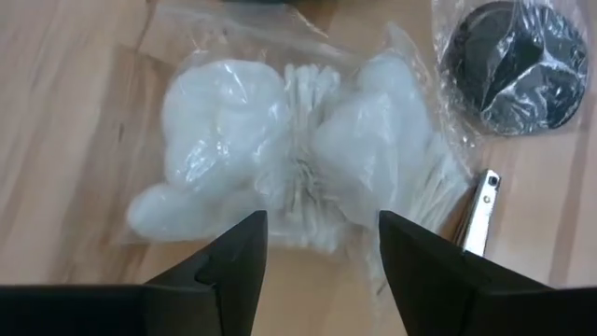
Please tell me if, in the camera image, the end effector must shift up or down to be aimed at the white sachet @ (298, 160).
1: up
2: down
1
